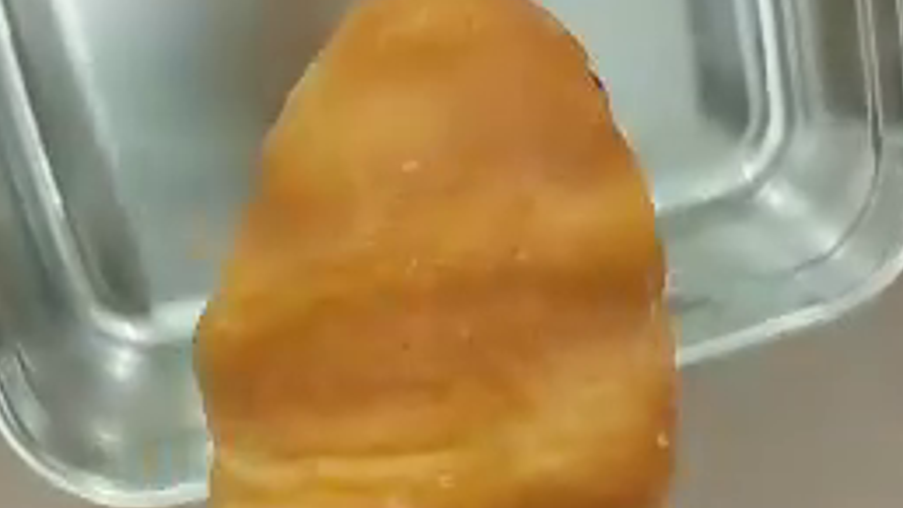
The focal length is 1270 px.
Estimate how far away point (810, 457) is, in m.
0.320
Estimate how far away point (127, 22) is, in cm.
25.3
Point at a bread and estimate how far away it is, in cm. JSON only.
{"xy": [435, 334], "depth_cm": 10.4}
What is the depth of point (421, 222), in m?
0.104
